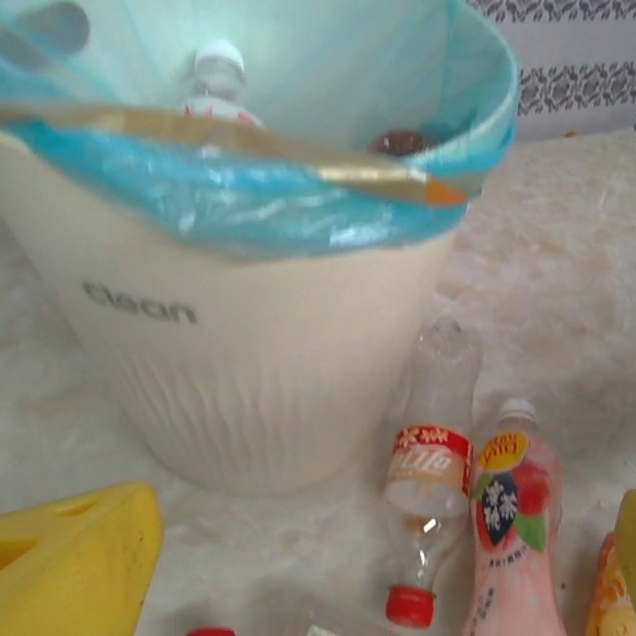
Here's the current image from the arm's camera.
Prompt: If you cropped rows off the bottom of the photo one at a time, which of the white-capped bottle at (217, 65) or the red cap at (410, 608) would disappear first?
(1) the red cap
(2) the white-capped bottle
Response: 1

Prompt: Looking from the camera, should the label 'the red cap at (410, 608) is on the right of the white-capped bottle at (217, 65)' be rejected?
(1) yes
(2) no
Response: 2

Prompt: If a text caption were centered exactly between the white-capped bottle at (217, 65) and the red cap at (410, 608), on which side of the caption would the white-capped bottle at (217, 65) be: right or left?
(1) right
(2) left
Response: 2

